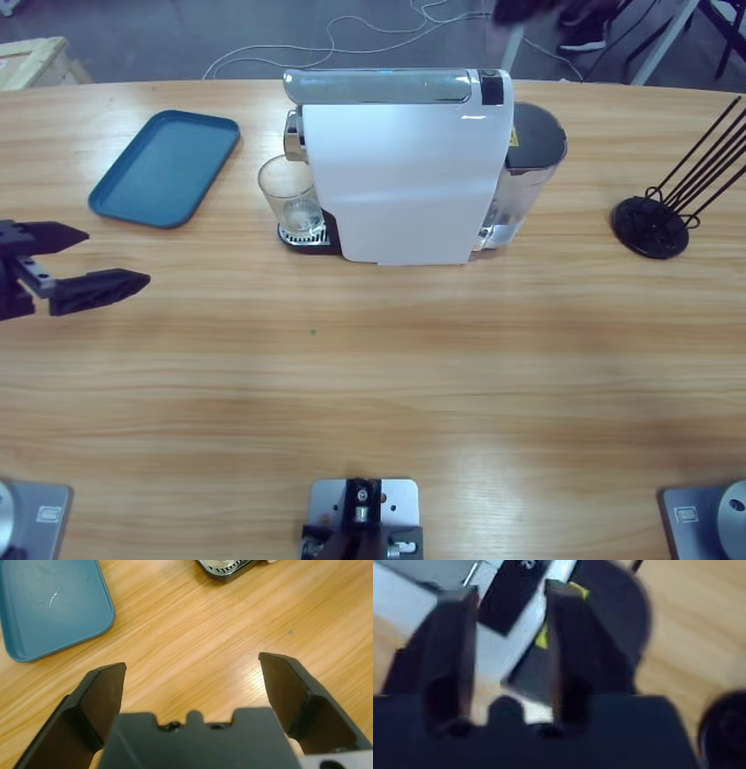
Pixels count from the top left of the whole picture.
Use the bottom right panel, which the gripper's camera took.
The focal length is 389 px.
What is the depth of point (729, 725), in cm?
40.7
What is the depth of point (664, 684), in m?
0.413
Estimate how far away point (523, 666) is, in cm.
23.6
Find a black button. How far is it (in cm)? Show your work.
Position in the image: (516, 584)
Edges: (496, 575), (531, 596)
Span in pixels = √((531 - 496)² + (596 - 575)²) = 41 px
True span ≈ 1.9 cm
Distance = focal length · true span / span in pixels = 389 · 1.9 / 41 = 18.0 cm
